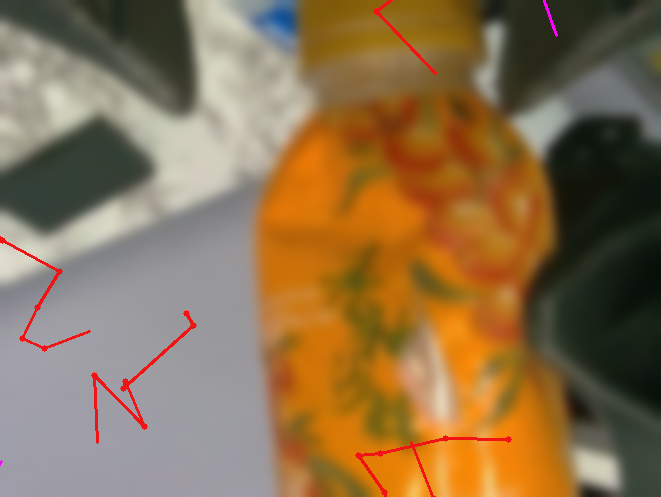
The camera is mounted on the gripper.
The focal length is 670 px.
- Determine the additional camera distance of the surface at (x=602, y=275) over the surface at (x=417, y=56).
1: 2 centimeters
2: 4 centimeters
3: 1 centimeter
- 1
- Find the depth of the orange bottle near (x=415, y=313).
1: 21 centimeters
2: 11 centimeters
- 2
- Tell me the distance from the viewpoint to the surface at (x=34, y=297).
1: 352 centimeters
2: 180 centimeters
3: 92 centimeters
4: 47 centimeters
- 3
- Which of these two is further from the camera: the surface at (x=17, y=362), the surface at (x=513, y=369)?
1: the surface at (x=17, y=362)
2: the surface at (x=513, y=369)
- 1
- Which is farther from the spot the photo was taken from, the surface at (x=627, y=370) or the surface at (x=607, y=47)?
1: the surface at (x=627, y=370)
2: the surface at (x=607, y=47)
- 1
